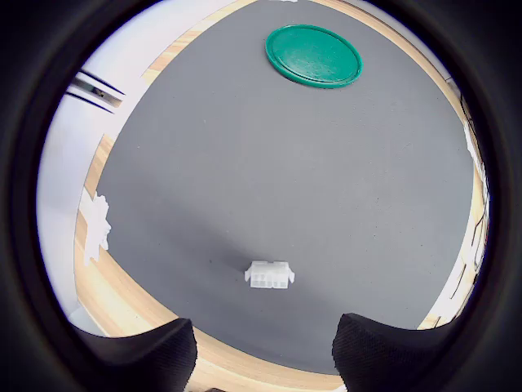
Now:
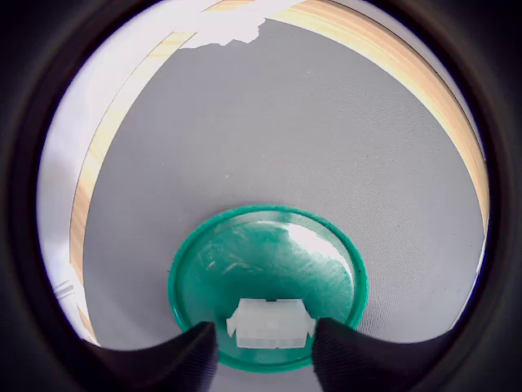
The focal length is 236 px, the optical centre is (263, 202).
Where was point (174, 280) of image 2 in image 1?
[269, 38]
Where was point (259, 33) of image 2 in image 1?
[297, 0]
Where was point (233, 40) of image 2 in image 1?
[286, 0]
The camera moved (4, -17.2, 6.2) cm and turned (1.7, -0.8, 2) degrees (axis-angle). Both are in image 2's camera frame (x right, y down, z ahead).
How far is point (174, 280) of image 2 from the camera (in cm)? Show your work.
Match in image 1: (269, 38)
Lens distortion: too large to triangulate
Depth by eye ≈ 8.6 cm
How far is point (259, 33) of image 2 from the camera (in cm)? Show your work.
Match in image 1: (297, 0)
Lens distortion: too large to triangulate
Depth by eye ≈ 9.1 cm
